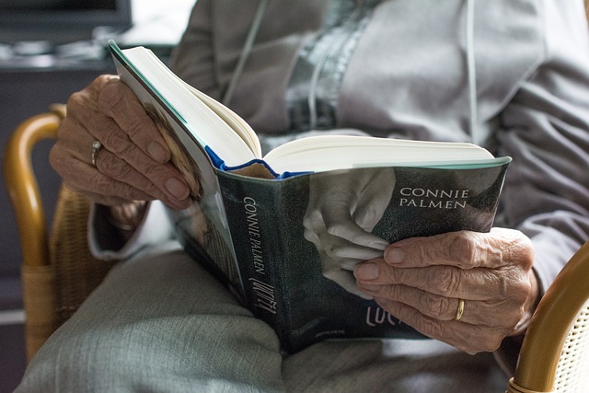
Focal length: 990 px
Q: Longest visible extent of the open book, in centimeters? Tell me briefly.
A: The actual length of the open book is close to 28.0 cm.
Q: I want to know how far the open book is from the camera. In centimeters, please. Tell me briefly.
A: Along the camera's viewing axis, the open book is 68.2 cm out.
